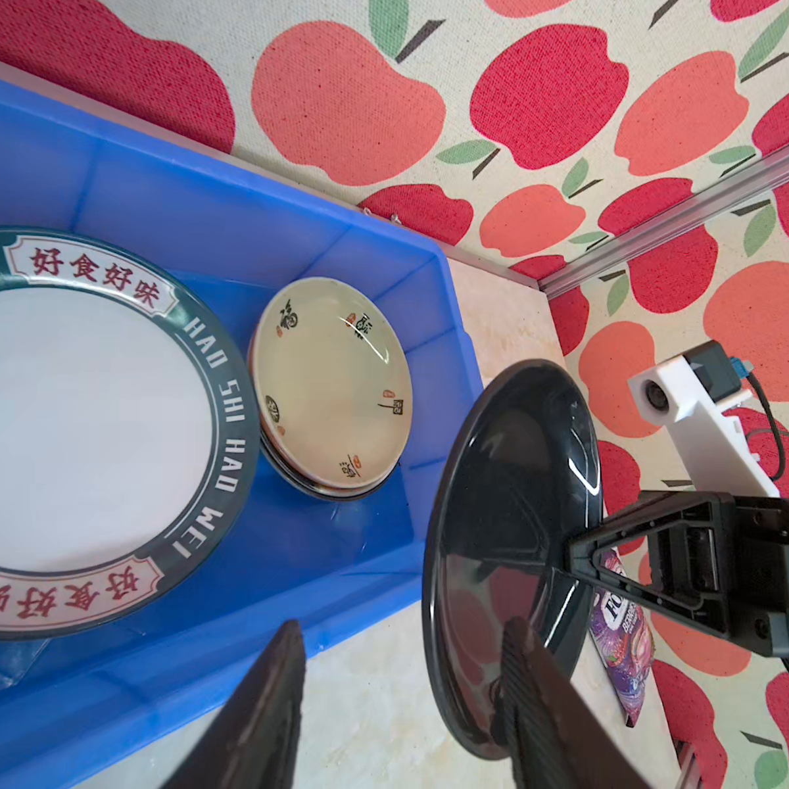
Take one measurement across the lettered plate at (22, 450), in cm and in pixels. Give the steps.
True size ≈ 17.3 cm
Edge pixels: (22, 228), (22, 638)
Size in the image = 638 - 228 = 410 px
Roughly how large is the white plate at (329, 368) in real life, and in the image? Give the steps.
True size ≈ 15.1 cm
Edge pixels: (309, 278), (355, 489)
Size in the image = sqrt((355 - 309)^2 + (489 - 278)^2) = 216 px
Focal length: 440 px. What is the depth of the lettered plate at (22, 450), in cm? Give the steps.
Depth = focal length * true size / size in the image = 440 * 17.3 / 410 = 18.6 cm
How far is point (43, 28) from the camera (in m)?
0.280
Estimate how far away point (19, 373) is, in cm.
20.9
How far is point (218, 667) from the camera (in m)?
0.178
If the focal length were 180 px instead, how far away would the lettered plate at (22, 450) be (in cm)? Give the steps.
Depth = focal length * true size / size in the image = 180 * 17.3 / 410 = 7.6 cm
